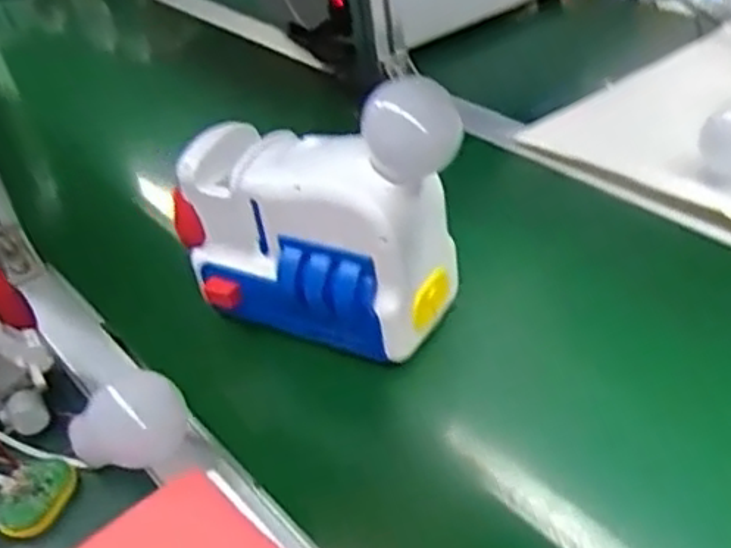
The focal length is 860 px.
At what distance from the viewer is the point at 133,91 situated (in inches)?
66.16

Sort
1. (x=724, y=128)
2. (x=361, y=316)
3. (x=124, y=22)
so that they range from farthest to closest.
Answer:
(x=124, y=22), (x=724, y=128), (x=361, y=316)

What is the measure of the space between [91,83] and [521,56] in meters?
0.946

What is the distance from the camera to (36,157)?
1.831 m

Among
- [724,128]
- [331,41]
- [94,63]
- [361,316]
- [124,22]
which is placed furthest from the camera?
[94,63]

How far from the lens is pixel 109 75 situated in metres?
1.665

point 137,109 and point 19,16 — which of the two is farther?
point 137,109

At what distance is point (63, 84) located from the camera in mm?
1699

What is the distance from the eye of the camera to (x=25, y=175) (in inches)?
70.49

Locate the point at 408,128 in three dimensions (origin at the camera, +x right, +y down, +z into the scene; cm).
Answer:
(2.6, -8.7, 51.8)

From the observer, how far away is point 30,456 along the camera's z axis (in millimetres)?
563

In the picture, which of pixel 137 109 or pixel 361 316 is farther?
pixel 137 109

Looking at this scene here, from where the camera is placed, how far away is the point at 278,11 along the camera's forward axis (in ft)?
4.672

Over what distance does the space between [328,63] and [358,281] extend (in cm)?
54.6

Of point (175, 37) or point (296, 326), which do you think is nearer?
point (296, 326)

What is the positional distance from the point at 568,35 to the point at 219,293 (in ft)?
2.218

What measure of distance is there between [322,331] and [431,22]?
1.742 feet

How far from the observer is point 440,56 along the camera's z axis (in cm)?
102.9

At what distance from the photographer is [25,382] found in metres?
0.591

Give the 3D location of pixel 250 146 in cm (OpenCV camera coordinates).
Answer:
(-8.0, -8.9, 60.7)

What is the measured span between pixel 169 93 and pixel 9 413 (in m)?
1.169

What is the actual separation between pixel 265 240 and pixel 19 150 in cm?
134.0

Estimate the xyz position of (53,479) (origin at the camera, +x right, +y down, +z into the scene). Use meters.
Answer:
(-0.194, 0.128, 0.545)
